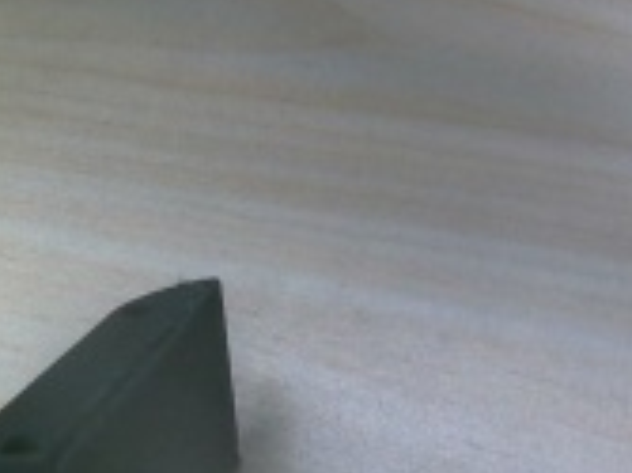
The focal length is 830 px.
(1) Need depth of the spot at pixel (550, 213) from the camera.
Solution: 12.5 cm.
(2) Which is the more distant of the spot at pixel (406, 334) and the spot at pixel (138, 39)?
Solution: The spot at pixel (138, 39).
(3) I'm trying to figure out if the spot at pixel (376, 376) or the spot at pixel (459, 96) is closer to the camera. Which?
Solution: The spot at pixel (376, 376).
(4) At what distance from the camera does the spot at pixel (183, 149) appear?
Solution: 14.1 cm.
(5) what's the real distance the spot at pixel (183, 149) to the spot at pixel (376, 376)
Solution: 5.2 cm.
